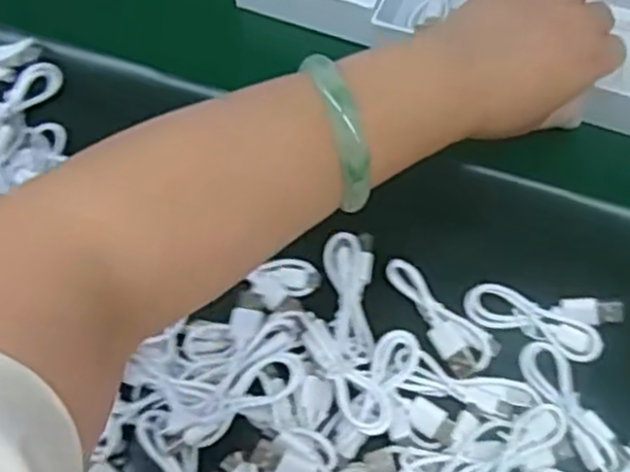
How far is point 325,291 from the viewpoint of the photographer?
1.334 ft

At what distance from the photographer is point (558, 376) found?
1.236 feet

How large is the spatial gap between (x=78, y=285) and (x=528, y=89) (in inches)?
9.25

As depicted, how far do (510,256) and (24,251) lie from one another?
0.343 m

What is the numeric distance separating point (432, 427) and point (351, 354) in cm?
5.3

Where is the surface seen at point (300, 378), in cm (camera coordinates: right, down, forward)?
(-0.7, 6.8, 36.2)

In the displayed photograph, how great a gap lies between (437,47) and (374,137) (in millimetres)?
52

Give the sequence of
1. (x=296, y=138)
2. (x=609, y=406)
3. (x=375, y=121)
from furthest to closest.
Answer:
(x=609, y=406) → (x=375, y=121) → (x=296, y=138)

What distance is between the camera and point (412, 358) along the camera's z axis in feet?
1.232

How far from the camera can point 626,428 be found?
368mm

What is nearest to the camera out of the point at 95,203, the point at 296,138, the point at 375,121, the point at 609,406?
the point at 95,203

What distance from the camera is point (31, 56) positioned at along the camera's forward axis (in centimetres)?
47.3

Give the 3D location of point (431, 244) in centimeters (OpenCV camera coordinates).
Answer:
(7.8, 0.6, 50.7)

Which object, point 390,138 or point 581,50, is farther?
point 581,50

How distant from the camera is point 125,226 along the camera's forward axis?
251 millimetres

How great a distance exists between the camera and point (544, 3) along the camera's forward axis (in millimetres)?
389

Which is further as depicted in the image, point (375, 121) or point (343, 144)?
point (375, 121)

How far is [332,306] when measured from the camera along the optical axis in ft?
1.299

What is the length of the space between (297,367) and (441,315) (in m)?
0.082

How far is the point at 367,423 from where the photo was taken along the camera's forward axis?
355 mm

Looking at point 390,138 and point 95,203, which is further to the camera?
point 390,138

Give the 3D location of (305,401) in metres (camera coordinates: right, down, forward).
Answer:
(-0.004, 0.081, 0.368)

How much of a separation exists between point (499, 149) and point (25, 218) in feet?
1.149
